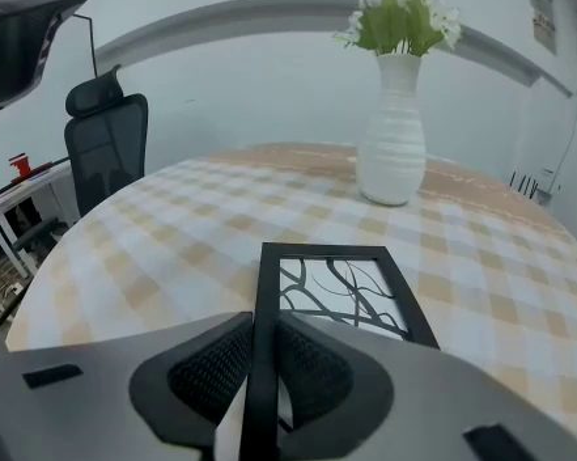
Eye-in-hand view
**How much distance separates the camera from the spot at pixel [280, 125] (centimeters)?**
107.9 cm

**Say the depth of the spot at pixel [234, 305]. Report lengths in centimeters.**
14.2 cm

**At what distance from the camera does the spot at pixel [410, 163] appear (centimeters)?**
22.2 cm

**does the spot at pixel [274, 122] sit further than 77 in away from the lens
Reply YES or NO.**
NO

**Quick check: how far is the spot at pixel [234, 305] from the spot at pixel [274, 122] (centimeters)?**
116.1 cm

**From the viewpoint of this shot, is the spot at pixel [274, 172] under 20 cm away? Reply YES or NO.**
NO

